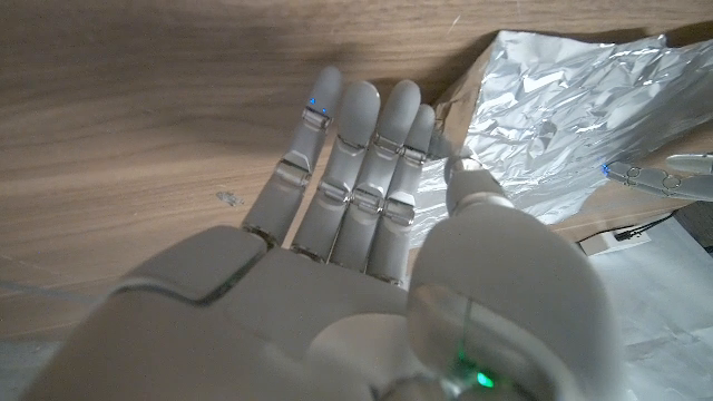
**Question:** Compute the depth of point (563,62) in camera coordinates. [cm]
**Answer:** 15.2 cm.

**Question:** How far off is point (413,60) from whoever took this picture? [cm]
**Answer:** 14.0 cm.

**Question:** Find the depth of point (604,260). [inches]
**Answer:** 27.9 in.

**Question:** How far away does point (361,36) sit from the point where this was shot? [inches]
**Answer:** 4.9 in.

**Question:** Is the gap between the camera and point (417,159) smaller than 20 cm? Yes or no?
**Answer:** Yes.

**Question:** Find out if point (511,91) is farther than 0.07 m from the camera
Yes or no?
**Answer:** Yes.

